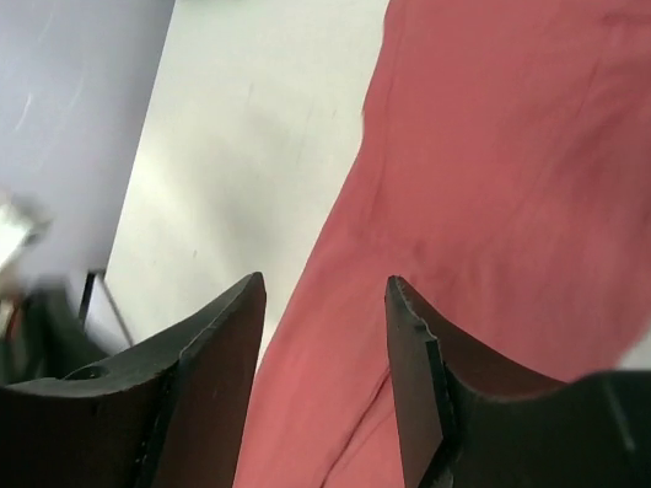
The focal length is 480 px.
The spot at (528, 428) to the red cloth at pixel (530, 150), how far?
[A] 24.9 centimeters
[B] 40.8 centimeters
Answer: A
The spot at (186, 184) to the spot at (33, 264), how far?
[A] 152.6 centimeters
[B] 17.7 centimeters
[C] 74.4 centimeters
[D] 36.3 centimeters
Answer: D
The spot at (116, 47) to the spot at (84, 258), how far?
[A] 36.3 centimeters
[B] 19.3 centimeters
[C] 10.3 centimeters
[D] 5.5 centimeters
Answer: A
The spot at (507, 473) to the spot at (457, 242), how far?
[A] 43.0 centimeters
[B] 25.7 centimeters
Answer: B
